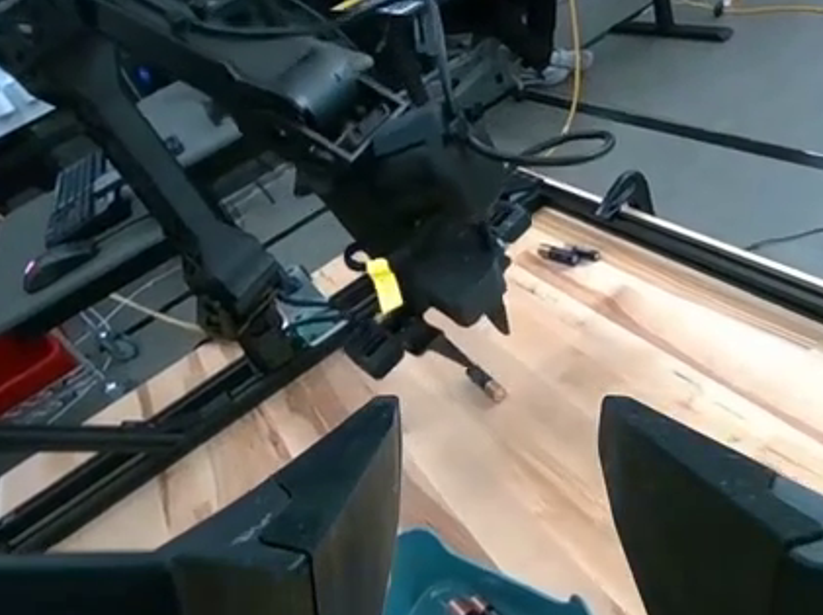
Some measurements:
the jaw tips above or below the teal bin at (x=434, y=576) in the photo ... above
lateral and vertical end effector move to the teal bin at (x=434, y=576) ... left: 2.3 cm; down: 27.8 cm
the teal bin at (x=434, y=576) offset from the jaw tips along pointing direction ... 25.9 cm
